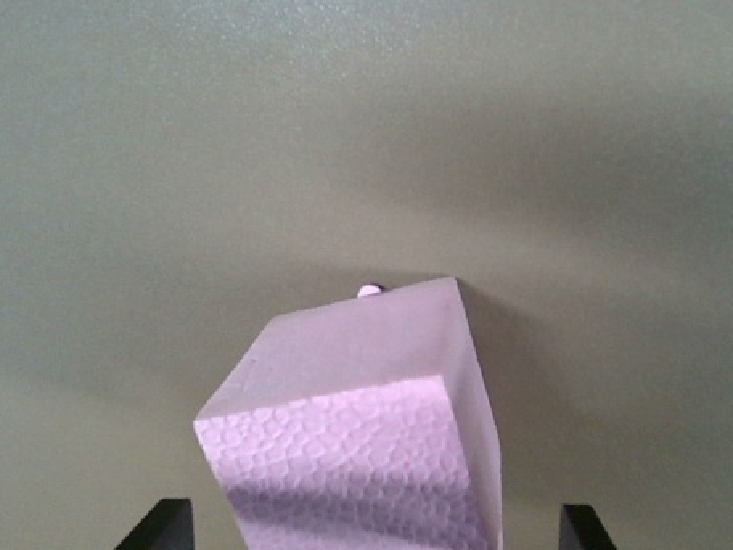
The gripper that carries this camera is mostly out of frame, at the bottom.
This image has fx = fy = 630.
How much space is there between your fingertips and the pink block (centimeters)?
4.4

